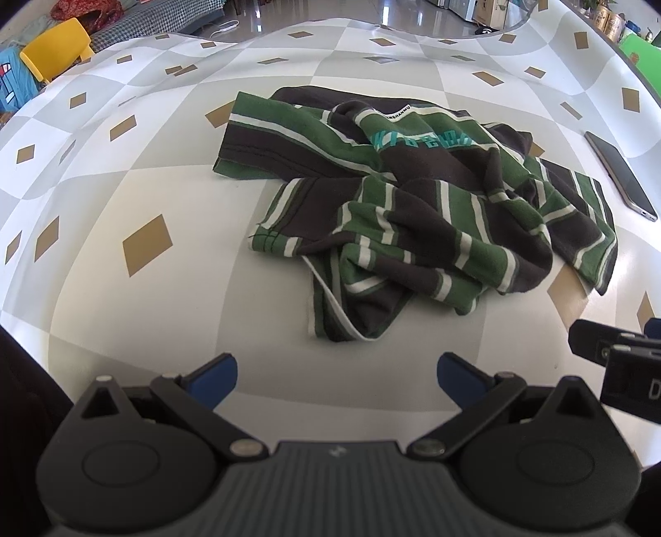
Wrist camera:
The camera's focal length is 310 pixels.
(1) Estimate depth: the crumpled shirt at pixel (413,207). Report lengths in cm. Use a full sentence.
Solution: In camera coordinates, the crumpled shirt at pixel (413,207) has a depth of 17.5 centimeters.
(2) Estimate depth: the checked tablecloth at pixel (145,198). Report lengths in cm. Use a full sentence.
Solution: In camera coordinates, the checked tablecloth at pixel (145,198) has a depth of 23.9 centimeters.
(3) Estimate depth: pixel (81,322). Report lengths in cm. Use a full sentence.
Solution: In camera coordinates, pixel (81,322) has a depth of 18.3 centimeters.
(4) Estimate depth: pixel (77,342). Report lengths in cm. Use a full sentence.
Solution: In camera coordinates, pixel (77,342) has a depth of 17.8 centimeters.
